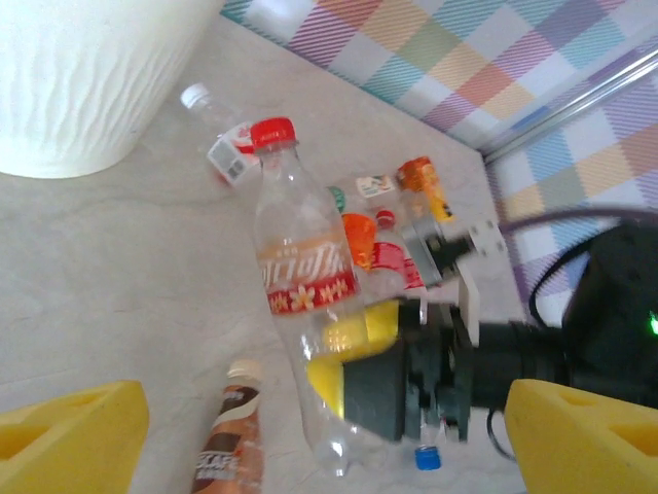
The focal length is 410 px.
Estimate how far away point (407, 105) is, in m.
0.86
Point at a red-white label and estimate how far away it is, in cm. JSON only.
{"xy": [387, 254], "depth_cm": 55.6}
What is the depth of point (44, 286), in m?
0.35
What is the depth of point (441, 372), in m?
0.23
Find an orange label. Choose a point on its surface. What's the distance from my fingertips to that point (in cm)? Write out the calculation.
Where the fingertips would meet: pixel (326, 401), depth ≈ 9.3 cm
Orange label: pixel (306, 275), depth ≈ 25.4 cm
Forward = object depth − fingertip depth = 25.4 − 9.3 = 16.1 cm
Right of the fingertips ≈ -1.1 cm
Down from the fingertips ≈ -1.8 cm
Straight-line distance = √(forward² + right² + down²) = √(16.1² + (-1.1)² + (-1.8)²) = 16.2 cm
